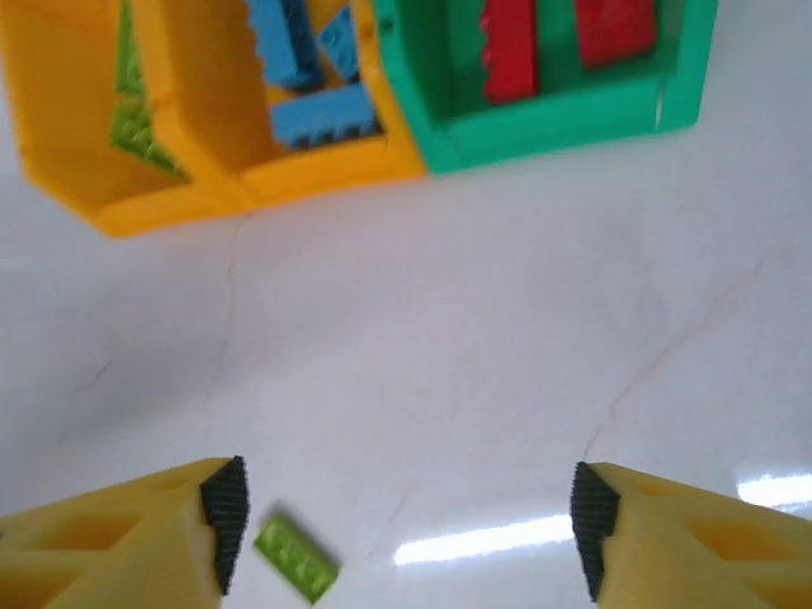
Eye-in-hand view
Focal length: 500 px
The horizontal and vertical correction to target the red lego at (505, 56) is 4 cm right and 7 cm up.
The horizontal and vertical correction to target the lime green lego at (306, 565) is 7 cm left and 26 cm down.
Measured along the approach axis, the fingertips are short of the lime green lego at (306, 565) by 16 cm.
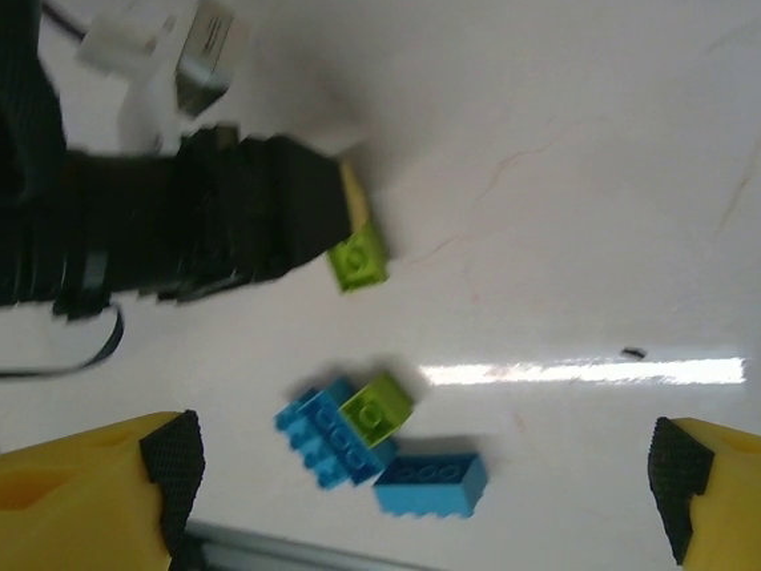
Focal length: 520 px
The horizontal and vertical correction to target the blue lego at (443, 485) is 1 cm right and 18 cm down.
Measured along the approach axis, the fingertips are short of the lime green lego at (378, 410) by 17 cm.
